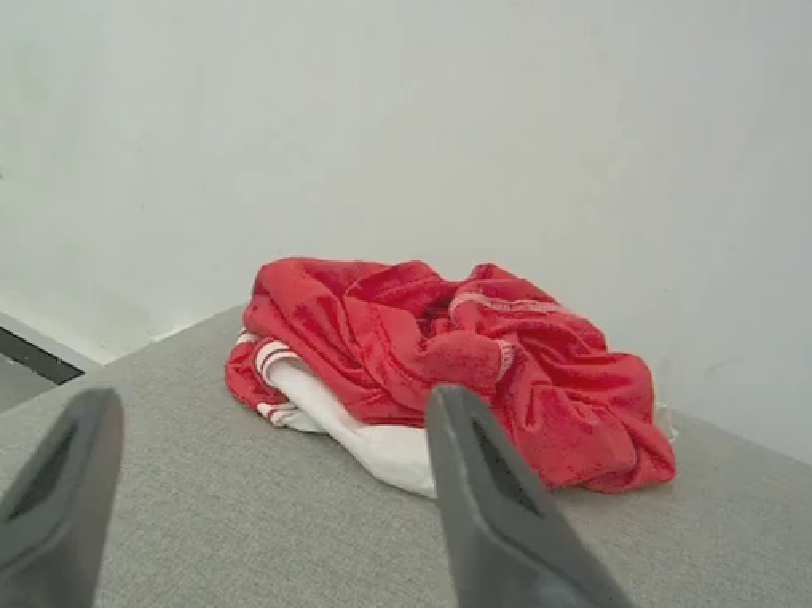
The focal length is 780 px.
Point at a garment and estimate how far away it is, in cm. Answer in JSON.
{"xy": [586, 410], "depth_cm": 37.4}
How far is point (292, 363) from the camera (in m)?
0.402
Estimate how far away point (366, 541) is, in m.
0.329
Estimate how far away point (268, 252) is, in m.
0.857
